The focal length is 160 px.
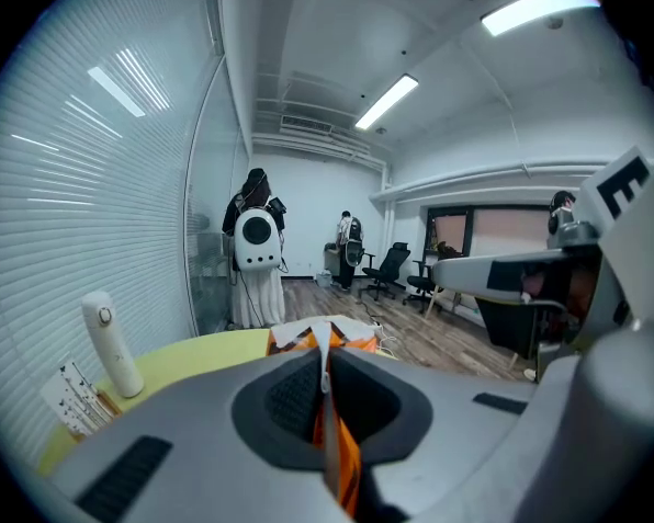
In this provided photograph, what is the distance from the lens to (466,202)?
207.4 centimetres

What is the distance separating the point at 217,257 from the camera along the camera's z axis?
1.403m

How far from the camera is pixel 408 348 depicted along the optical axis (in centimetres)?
137.9

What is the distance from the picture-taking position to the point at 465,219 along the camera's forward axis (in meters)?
2.263

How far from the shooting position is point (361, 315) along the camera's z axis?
2032 millimetres

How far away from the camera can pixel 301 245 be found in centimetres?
327.2

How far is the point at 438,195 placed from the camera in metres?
2.403

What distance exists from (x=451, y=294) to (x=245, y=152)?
4053 mm

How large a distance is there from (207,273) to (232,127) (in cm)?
150.6

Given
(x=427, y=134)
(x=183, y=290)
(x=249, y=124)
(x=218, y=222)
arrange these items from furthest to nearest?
(x=427, y=134) > (x=249, y=124) > (x=218, y=222) > (x=183, y=290)

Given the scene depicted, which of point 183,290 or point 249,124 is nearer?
point 183,290

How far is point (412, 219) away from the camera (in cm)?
302.7

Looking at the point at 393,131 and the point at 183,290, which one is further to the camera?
the point at 393,131

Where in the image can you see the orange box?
[353, 342]

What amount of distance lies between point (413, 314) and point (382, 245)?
1900mm

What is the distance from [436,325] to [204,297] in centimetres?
251.6

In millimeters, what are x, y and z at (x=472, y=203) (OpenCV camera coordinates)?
(2280, -930, 2038)

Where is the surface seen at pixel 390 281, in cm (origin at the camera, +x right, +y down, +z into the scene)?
(108.3, 33.6, 271.7)
